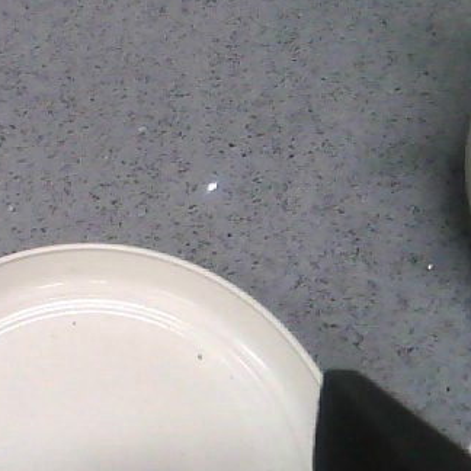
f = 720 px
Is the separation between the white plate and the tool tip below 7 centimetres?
nope

